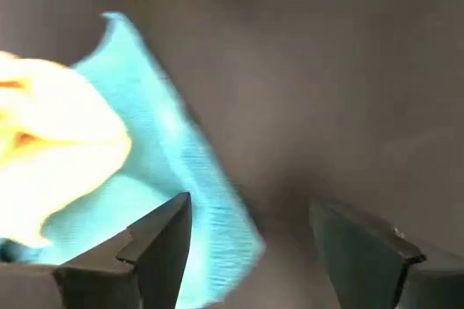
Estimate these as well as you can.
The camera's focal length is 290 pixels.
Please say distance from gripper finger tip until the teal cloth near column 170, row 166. 7.6 cm
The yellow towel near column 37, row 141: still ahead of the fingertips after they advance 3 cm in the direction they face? yes
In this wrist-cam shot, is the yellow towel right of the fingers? no
